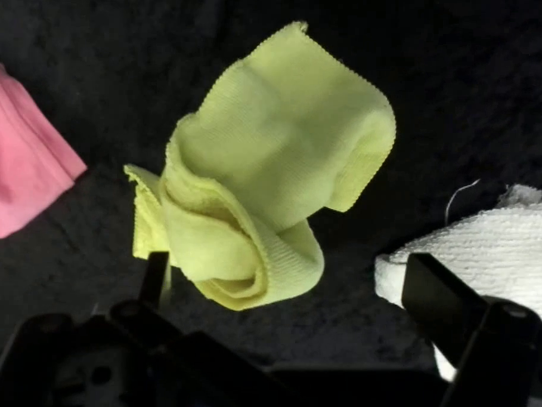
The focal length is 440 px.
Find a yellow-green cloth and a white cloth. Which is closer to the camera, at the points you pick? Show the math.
Yellow-green cloth: at (282, 138), depth ≈ 24.1 cm
White cloth: at (532, 246), depth ≈ 27.1 cm
Depths: 24.1 < 27.1
Answer: yellow-green cloth
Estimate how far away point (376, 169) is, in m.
0.281
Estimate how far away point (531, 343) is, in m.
0.097
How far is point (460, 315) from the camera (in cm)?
12.7
